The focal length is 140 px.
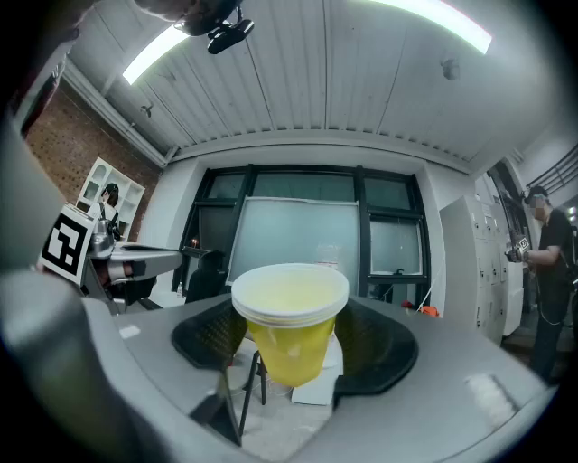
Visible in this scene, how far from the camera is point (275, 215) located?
72.06 inches

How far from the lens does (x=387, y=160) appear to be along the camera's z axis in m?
1.59

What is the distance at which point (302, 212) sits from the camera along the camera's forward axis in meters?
1.79

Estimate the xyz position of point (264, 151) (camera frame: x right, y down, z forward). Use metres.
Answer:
(-0.390, -1.115, 1.814)

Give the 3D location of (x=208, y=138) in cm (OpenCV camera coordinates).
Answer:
(-143.3, -154.6, 189.8)

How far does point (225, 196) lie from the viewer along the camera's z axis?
85.60 inches

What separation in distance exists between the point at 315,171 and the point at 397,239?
1.52 m

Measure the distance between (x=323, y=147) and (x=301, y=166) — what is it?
1.540 ft

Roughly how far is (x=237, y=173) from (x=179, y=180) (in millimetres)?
1059

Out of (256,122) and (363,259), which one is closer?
(363,259)

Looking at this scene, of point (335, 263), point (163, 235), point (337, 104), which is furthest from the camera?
point (163, 235)

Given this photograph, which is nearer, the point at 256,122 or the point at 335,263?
the point at 335,263

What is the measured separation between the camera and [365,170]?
6.006ft

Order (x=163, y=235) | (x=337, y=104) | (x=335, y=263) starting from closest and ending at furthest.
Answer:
(x=335, y=263)
(x=337, y=104)
(x=163, y=235)

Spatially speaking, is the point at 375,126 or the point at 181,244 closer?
the point at 375,126

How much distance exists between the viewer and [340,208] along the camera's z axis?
1751 mm

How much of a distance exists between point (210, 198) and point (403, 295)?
10.740 ft

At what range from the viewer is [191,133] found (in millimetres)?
1753

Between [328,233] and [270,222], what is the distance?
77.2 centimetres

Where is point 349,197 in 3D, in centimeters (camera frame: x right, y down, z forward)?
(84.5, -44.2, 186.7)

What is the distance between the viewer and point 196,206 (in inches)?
79.80

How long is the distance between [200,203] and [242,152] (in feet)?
3.56

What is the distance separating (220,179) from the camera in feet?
7.58
